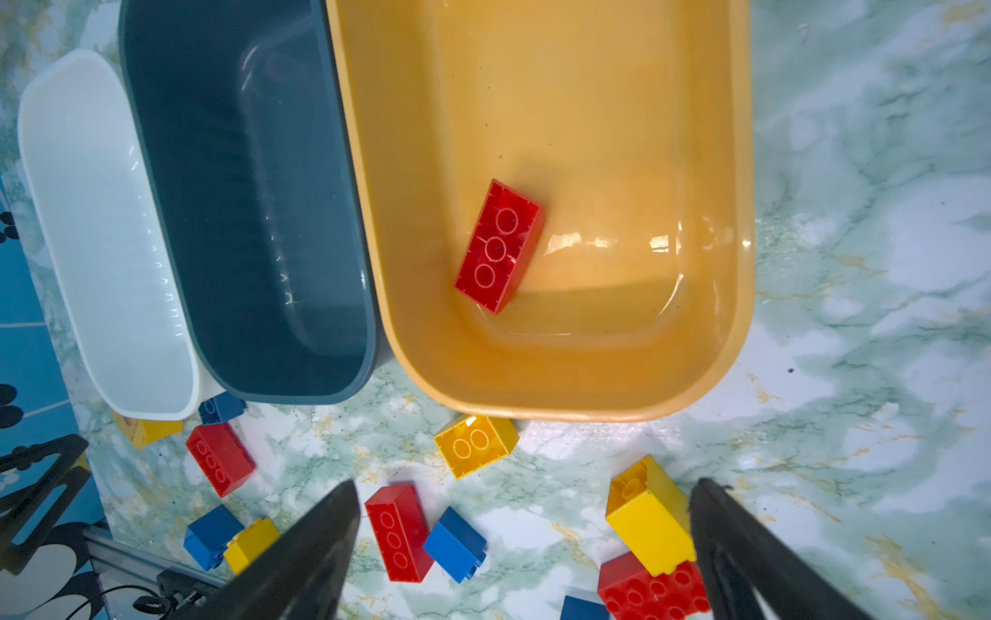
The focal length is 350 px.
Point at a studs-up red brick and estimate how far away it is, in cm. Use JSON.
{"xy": [638, 597], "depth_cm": 20.5}
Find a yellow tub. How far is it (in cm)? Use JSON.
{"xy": [583, 99], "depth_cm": 18.6}
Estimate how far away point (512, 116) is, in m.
0.20
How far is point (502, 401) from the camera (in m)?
0.17
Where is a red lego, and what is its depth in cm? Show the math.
Pixel: (511, 220)
Endpoints: (480, 305), (520, 195)
Apparent span = √((520 − 480)² + (305 − 195)²) = 117 px
True span ≈ 6.2 cm
Depth = focal length × true span ÷ apparent span = 350 × 6.2 ÷ 117 = 18.5 cm
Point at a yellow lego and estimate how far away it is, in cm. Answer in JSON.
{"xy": [648, 502], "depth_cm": 18.2}
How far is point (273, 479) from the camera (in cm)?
34.6
